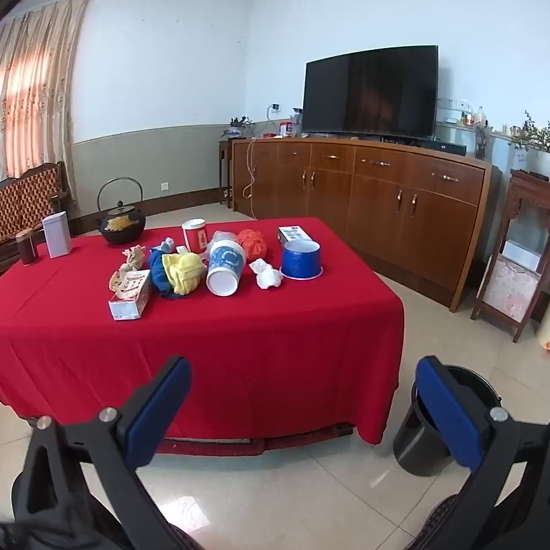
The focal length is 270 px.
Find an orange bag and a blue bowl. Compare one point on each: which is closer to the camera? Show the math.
Orange bag: pixel (250, 242), depth ≈ 53.1 cm
Blue bowl: pixel (300, 259), depth ≈ 47.6 cm
Comparison: 47.6 < 53.1
Answer: blue bowl
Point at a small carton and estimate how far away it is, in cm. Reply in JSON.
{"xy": [130, 295], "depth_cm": 35.5}
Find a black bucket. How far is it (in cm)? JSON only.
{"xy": [428, 429], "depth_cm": 42.0}
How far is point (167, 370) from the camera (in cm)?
9.6
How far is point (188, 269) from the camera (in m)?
0.404
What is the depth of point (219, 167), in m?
2.779
